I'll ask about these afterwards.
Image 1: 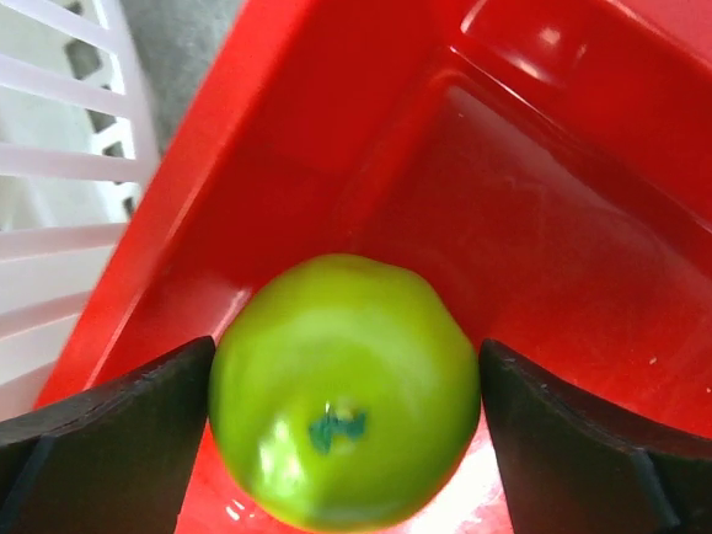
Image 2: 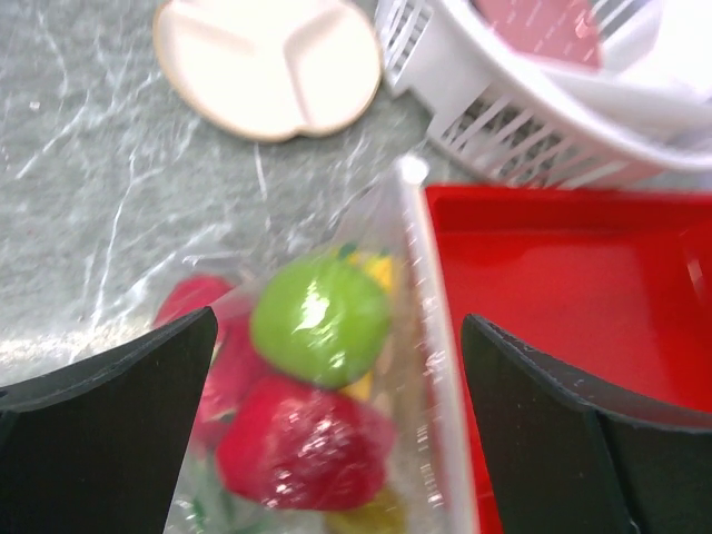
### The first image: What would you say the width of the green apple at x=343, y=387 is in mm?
Around 71 mm.

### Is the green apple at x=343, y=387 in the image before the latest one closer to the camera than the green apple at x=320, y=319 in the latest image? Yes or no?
Yes.

